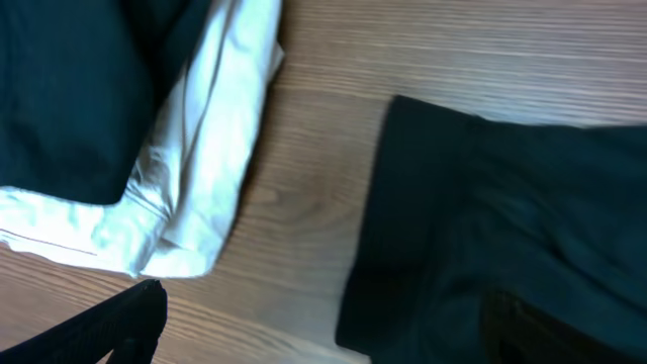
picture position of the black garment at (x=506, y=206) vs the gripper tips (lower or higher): higher
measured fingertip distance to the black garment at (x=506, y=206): 19.6 cm
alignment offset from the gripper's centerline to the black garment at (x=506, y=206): right 13.4 cm / down 4.8 cm
